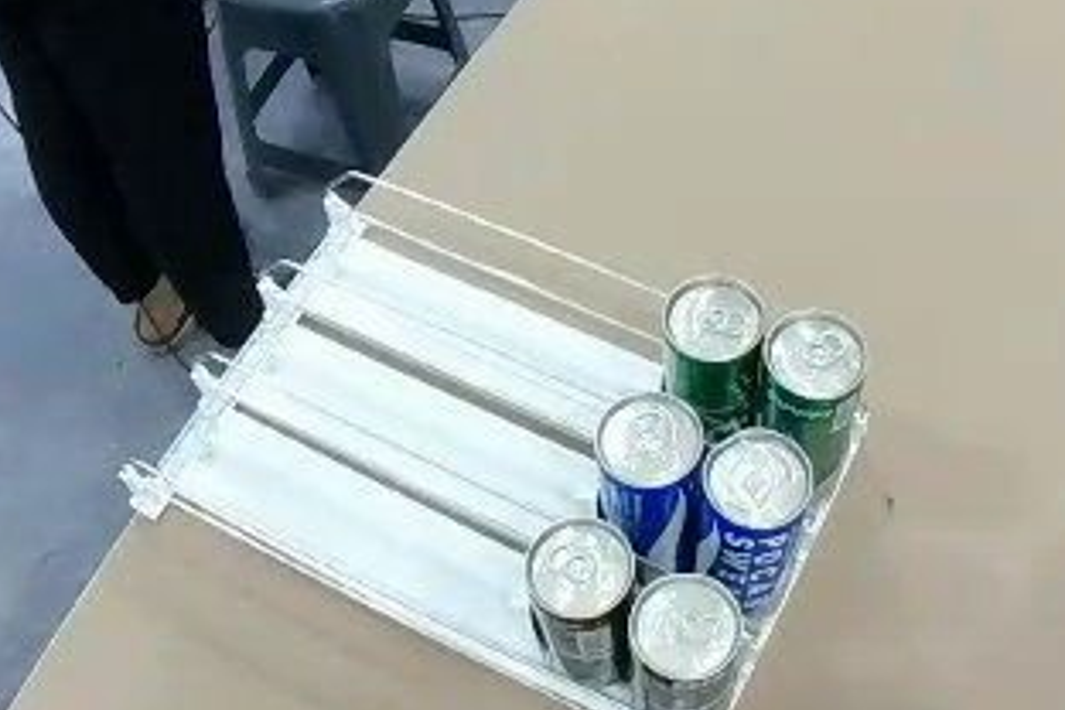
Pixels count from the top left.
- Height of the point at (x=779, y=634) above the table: 0.0 inches
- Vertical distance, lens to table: 25.8 inches
